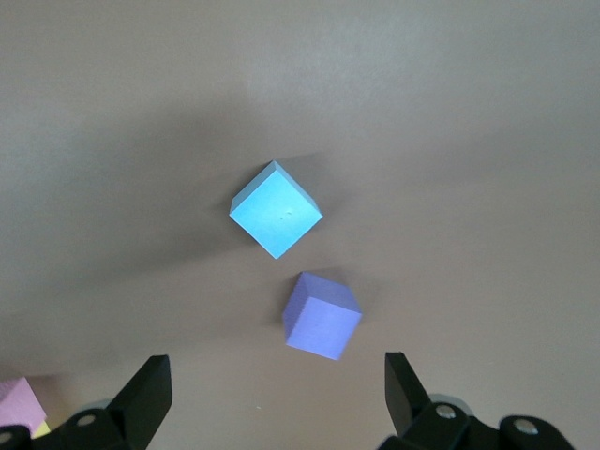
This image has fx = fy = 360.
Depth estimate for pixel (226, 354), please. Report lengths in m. 0.436m
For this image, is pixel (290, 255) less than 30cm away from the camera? no
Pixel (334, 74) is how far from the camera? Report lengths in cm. 34.5cm
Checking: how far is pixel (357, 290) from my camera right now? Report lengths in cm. 42.4cm
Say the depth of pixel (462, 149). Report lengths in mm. 380mm
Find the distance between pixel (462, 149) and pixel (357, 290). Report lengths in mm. 192mm
